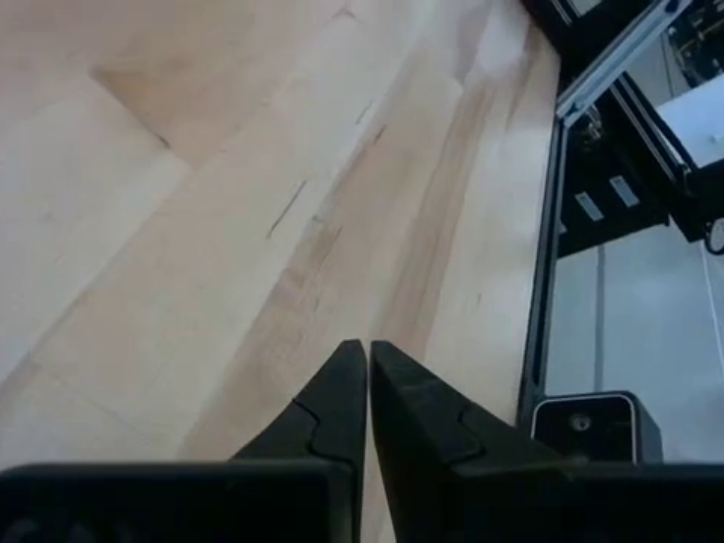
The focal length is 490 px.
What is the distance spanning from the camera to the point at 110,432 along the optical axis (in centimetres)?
11.9

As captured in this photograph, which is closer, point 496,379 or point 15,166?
point 15,166

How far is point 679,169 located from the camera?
0.572 metres

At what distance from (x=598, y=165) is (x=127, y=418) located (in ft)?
1.852

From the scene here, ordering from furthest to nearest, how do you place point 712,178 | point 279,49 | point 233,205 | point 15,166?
point 712,178, point 279,49, point 233,205, point 15,166

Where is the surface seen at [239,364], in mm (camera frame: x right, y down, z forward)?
(-39, 29, 151)

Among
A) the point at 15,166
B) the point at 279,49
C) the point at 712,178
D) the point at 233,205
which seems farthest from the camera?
the point at 712,178

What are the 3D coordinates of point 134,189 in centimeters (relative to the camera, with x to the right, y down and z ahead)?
(-7.1, -2.6, 14.7)

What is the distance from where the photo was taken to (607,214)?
0.594 meters

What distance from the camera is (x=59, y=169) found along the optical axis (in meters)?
0.134

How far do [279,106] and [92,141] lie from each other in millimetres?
83

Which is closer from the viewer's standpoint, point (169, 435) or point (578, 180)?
point (169, 435)

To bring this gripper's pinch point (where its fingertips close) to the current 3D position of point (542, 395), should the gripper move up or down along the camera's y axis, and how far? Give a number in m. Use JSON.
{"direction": "down", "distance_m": 0.043}

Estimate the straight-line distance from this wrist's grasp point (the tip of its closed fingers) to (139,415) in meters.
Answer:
0.066

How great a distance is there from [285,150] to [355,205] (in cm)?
3.9

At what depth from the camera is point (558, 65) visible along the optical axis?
483 mm

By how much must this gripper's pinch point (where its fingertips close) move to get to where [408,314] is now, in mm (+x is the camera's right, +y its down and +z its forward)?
(18, -2, 104)

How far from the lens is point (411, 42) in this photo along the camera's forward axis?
0.994ft

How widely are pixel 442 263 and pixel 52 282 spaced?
172 mm

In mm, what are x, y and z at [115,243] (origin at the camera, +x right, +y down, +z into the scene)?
(-72, -8, 137)

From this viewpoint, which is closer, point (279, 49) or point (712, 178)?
point (279, 49)

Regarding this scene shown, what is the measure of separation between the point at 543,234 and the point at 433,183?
0.358ft

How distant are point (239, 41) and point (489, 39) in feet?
0.832

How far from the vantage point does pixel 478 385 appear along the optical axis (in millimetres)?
232

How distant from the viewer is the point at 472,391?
0.743ft

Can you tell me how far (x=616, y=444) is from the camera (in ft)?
0.650

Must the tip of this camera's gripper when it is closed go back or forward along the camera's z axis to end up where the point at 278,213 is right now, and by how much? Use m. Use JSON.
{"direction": "forward", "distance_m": 0.074}
